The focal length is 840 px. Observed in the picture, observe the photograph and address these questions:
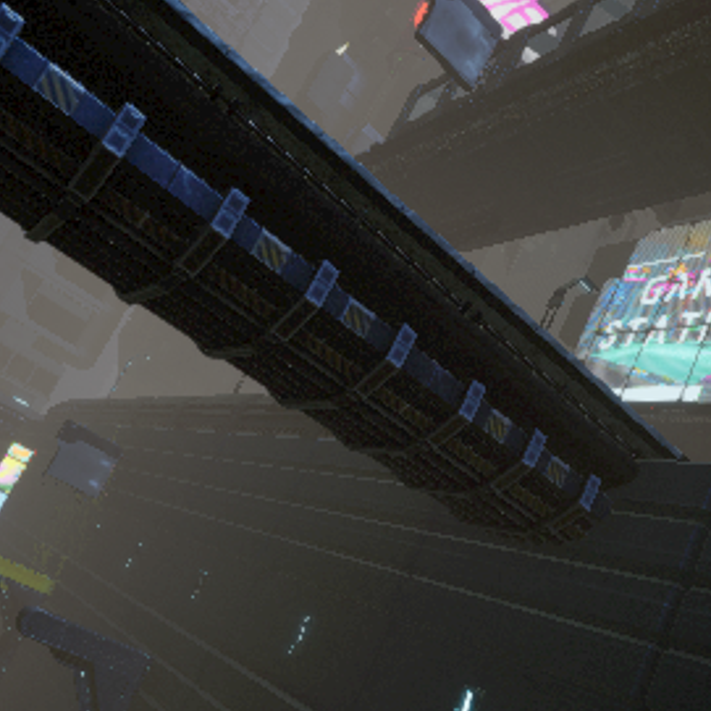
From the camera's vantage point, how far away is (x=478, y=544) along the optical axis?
14722mm

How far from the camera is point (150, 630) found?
76.4 feet

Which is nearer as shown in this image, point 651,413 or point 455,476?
point 455,476

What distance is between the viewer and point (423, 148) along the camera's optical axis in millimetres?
29890

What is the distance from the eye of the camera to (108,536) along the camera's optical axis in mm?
31238

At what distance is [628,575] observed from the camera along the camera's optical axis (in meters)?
11.8

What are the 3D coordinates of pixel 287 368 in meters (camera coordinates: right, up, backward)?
(-0.88, -0.23, -11.25)

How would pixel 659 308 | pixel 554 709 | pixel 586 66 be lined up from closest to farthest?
pixel 554 709 → pixel 586 66 → pixel 659 308

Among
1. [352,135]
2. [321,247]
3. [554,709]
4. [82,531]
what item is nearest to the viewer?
[321,247]

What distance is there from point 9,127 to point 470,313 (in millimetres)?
6061

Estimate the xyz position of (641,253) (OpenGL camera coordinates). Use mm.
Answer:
(11329, 3879, -33494)

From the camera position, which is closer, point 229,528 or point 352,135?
point 229,528

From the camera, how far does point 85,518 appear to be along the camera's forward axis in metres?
34.8

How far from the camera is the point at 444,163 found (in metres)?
29.4

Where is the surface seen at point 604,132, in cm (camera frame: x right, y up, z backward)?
(705, 611, -2438)

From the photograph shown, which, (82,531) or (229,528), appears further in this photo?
(82,531)

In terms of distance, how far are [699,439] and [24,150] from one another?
2270 cm

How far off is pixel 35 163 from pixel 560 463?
7.86 metres

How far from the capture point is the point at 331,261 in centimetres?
1049

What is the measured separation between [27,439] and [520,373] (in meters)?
46.4

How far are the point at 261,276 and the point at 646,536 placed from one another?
6702 mm

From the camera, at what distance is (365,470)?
19.2 m

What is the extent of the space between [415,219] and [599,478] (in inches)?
200
